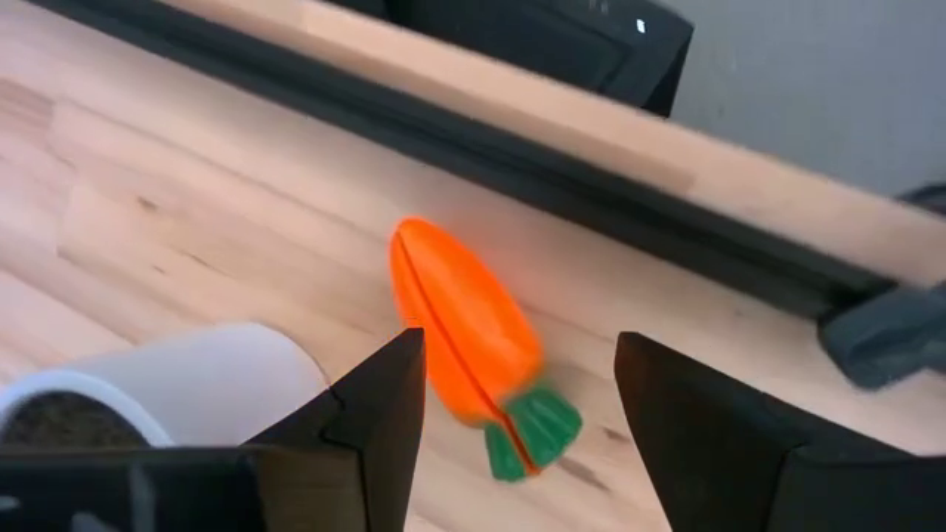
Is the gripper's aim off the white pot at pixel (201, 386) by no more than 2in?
no
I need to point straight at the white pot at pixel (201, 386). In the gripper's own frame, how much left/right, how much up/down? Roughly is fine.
left 0.10m / down 0.03m
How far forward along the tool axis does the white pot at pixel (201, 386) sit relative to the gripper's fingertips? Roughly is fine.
0.04m
